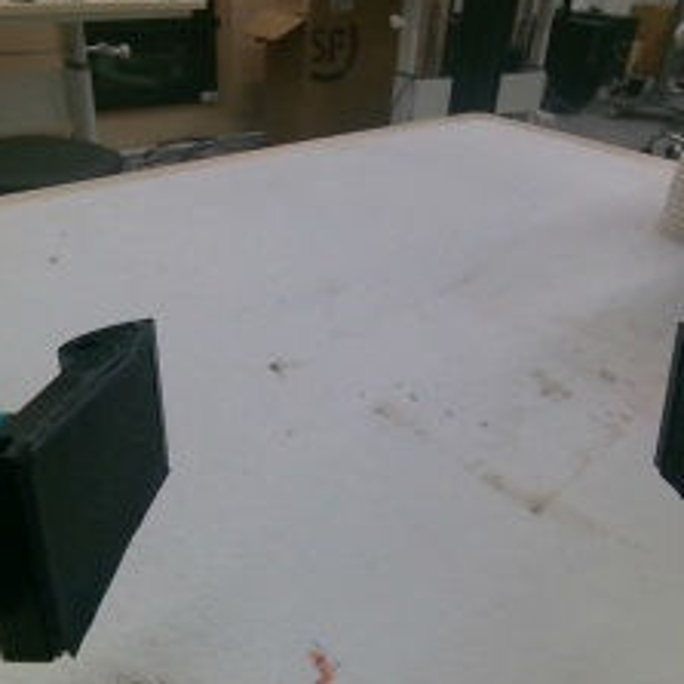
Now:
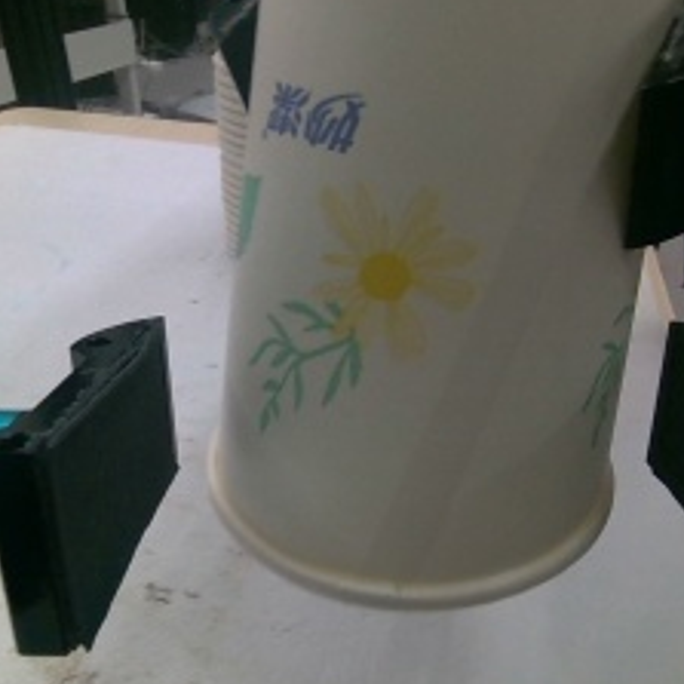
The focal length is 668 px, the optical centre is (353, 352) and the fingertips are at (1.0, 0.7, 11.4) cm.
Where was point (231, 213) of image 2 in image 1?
[675, 198]
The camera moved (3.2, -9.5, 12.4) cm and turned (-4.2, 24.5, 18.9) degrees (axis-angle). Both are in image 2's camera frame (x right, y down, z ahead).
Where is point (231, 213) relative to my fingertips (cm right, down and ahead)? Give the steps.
Match in image 1: (675, 198)
Lens distortion: small
With the camera's turn undone = (675, 198) rotated by (4.2, -24.5, -18.9) degrees = (307, 116)
Parallax in y = 116 - 213 = -97 px
Pixels from centre = 116 - 352 = -236 px
Depth = (focal length · move down - pixels from centre · move ahead) / parallax = (668 · (-9.5) - (-236) · 12.4) / (-97) = (-6346 - (-2926.4)) / (-97) = -3419.6 / (-97) = 35.3 cm
Right of the camera = (x - centre x) · depth / focal length = (231 - 353) · 35.3 / 668 = -6.4 cm
Down from the camera = (y - centre y) · depth / focal length = (213 - 352) · 35.3 / 668 = -7.3 cm
From the fingertips = (right, down, depth) - fingertips = (-6.4, -7.3, 35.3) - (1.0, 0.7, 11.4) = (-7.4, -8.0, 23.9) cm
Is that point where the fingertips would close? no
